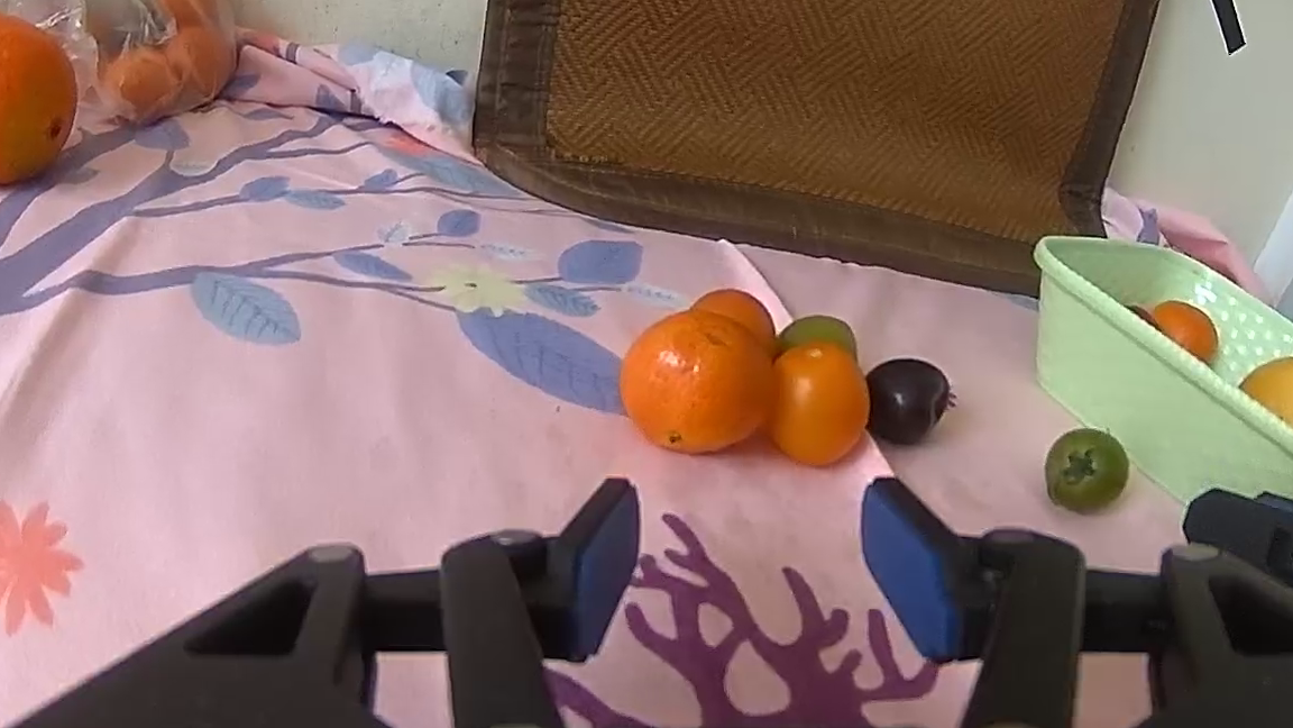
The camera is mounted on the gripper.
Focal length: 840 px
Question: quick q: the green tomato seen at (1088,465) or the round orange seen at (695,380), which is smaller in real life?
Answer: green tomato

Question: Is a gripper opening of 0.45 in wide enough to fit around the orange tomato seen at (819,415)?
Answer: Nope

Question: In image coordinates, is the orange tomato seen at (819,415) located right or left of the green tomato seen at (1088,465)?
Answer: left

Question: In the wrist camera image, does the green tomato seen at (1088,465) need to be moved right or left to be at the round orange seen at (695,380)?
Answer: left

